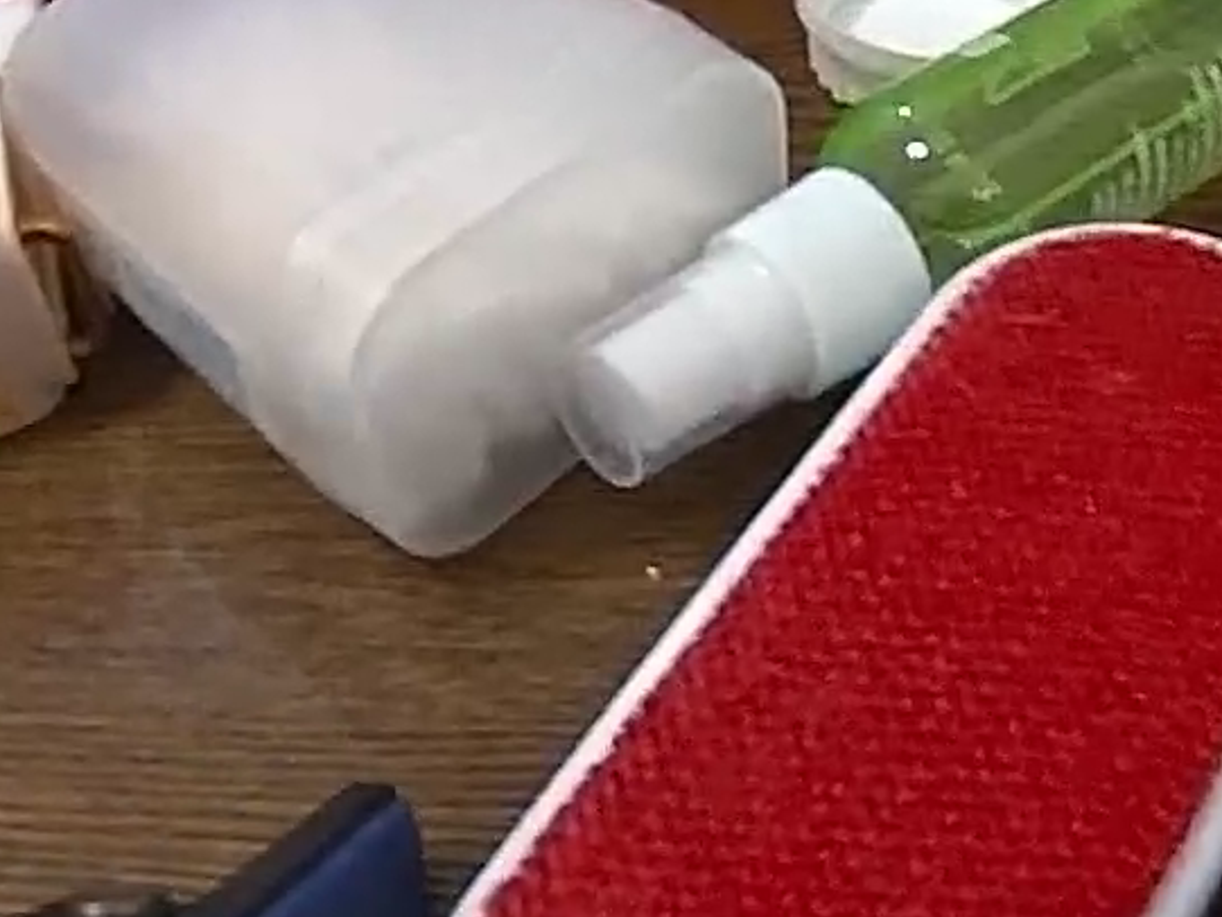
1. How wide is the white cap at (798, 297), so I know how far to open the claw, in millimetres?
My estimate is 18 mm.
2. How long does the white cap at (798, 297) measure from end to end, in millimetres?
44 mm, roughly.
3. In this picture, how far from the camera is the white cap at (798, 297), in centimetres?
18.2 cm.
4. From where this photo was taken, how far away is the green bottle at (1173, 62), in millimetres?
Somewhere near 201 mm.
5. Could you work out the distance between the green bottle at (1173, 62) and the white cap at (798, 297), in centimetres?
Estimated: 5.8 cm.
